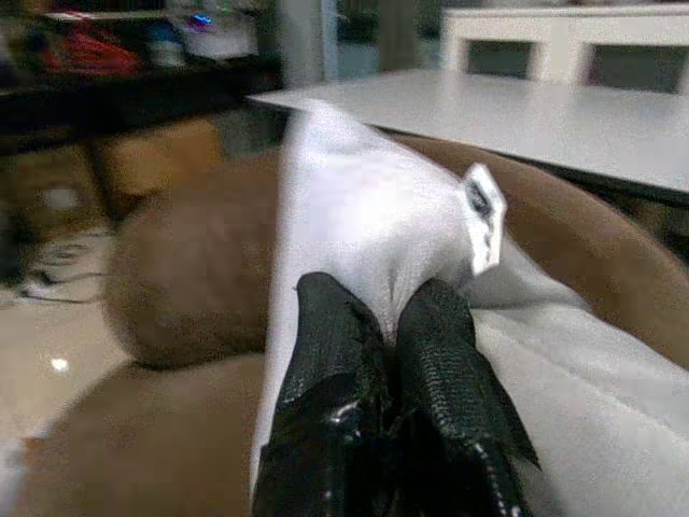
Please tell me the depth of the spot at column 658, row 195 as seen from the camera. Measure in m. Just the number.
0.522
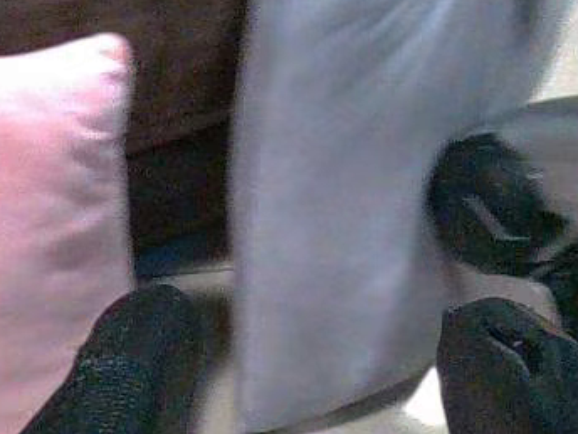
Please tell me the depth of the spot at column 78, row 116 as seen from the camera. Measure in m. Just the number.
0.333
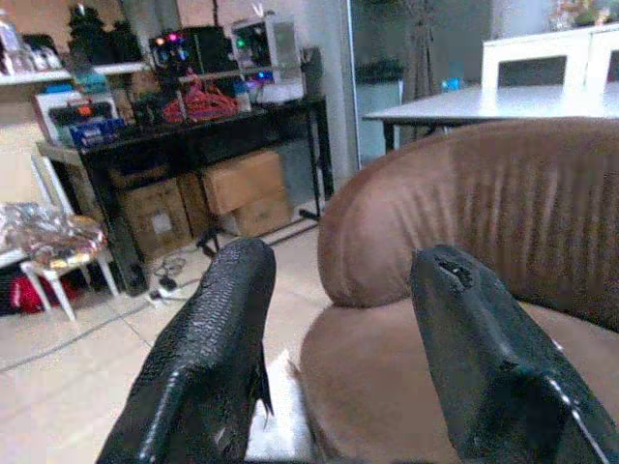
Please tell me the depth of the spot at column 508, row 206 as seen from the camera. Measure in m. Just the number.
0.815
